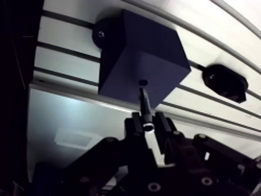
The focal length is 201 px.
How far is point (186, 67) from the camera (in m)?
0.191
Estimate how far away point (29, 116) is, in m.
0.369
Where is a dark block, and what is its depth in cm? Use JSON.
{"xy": [145, 57], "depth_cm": 17.9}
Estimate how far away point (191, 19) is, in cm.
21.3
